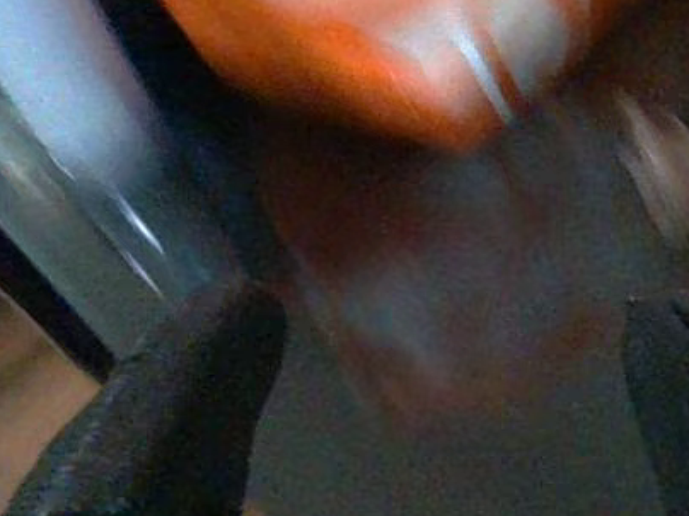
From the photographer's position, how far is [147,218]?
36.4cm

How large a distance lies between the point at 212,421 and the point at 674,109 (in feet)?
0.947

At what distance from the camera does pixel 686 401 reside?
78mm

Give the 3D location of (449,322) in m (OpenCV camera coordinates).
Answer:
(0.040, 0.025, 0.263)

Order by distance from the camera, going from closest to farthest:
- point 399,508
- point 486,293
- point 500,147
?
1. point 399,508
2. point 486,293
3. point 500,147

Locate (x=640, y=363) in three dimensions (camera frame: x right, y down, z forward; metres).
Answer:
(0.041, 0.015, 0.093)

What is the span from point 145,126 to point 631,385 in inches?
12.56

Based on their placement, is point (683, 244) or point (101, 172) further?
point (101, 172)

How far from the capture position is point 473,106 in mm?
304

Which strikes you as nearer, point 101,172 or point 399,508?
point 399,508

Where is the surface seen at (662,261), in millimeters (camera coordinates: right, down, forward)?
(118, 1, 248)

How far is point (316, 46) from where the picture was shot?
0.940ft

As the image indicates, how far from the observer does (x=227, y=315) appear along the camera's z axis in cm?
8.6

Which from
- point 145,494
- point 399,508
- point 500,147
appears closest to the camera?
point 145,494

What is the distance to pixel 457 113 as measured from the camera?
30.2 centimetres

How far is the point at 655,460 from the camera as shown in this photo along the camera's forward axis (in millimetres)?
89

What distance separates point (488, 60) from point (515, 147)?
44mm

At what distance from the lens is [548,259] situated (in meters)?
0.269

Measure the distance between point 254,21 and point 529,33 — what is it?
118 mm

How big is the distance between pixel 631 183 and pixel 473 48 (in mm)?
87

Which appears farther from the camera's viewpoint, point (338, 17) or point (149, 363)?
point (338, 17)

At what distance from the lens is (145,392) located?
0.070 metres

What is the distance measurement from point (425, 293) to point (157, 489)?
22.0 cm
